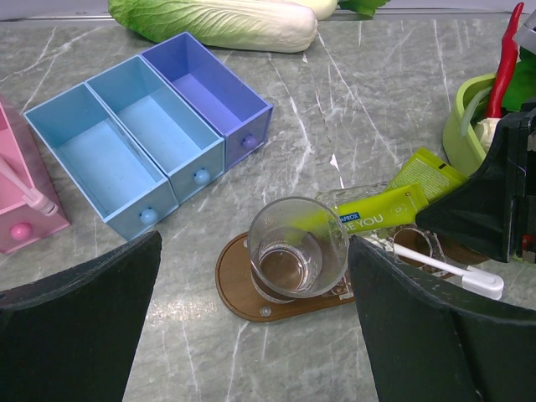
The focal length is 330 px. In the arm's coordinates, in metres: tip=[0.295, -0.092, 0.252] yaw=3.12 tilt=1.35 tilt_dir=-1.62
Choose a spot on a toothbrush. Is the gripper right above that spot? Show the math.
Toothbrush: pixel (36, 200)
Where the gripper would land: (236, 311)
Error right in the picture ≈ -0.190 m
Error up in the picture ≈ 0.083 m
Picture right, in the arm's axes = (cos(yaw), sin(yaw)) = (cos(3.12), sin(3.12)) = (-1.000, 0.022)
Picture up, in the arm's axes = (-sin(yaw), cos(yaw)) = (-0.022, -1.000)
Move = error right × picture right + error up × picture up = -0.190 × (-1.000, 0.022) + 0.083 × (-0.022, -1.000) = (0.188, -0.087) m
Target = tip + move = (0.295, -0.092) + (0.188, -0.087) = (0.483, -0.179) m
Distance to move = √(0.188² + (-0.087)²) = 0.207 m
Lined up (within 0.02 m)? 0.207 ≥ 0.02, so no
